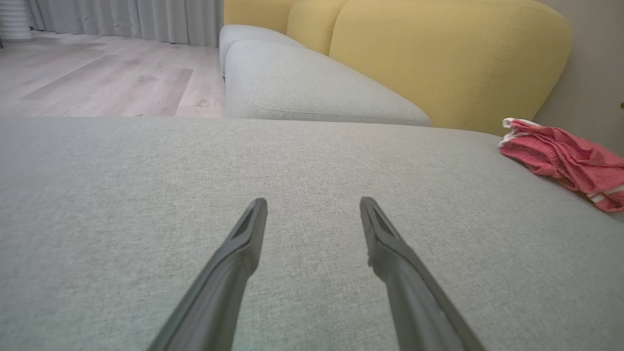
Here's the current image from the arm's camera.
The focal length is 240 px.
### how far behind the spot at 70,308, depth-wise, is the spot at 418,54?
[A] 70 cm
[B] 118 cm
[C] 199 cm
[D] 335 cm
[A] 70 cm

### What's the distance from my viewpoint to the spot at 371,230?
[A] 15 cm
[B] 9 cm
[B] 9 cm

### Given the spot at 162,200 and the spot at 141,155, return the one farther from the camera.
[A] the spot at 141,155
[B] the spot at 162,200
[A] the spot at 141,155

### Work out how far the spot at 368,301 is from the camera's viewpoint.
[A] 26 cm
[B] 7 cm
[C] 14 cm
[C] 14 cm

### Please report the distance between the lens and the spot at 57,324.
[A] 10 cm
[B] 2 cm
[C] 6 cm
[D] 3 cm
[A] 10 cm

